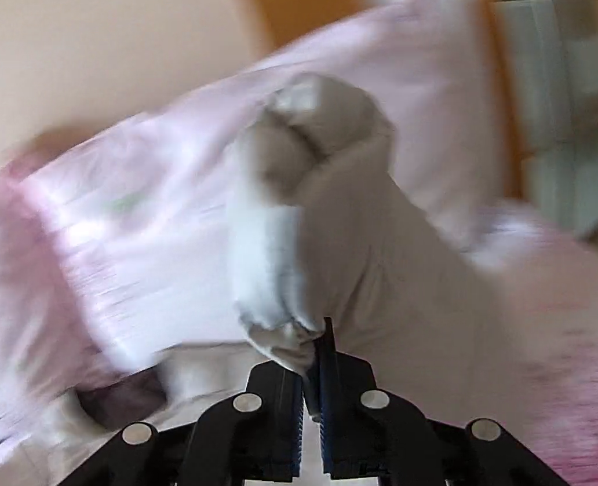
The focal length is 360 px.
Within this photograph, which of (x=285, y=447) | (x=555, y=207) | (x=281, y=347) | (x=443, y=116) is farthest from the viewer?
(x=555, y=207)

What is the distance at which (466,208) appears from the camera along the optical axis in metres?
0.351

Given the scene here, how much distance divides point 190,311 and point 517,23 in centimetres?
106.1

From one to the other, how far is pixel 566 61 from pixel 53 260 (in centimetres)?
141.1

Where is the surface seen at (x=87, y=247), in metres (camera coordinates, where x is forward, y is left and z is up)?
(0.363, 0.245, -0.005)

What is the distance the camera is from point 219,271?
1.099 ft

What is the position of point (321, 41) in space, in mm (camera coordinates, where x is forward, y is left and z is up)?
(284, -19, 180)

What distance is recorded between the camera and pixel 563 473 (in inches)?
6.45

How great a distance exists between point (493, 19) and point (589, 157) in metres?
0.965

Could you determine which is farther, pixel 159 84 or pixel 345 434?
pixel 159 84

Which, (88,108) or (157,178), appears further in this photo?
(88,108)

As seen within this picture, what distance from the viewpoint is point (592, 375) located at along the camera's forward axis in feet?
0.700

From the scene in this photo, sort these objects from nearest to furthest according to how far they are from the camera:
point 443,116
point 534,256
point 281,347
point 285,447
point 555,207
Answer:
1. point 285,447
2. point 281,347
3. point 443,116
4. point 534,256
5. point 555,207

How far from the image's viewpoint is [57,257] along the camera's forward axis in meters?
0.420

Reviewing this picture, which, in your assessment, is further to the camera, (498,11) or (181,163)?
(498,11)

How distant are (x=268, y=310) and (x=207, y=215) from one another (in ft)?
0.782

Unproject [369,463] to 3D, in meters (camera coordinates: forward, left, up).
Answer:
(0.061, -0.014, -0.044)

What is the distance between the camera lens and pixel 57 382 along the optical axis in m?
0.400

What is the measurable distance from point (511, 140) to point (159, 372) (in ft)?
2.074

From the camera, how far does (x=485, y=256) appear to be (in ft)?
1.258

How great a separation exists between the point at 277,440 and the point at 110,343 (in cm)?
41.9

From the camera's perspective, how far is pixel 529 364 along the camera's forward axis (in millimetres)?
258

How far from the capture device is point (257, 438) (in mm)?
68
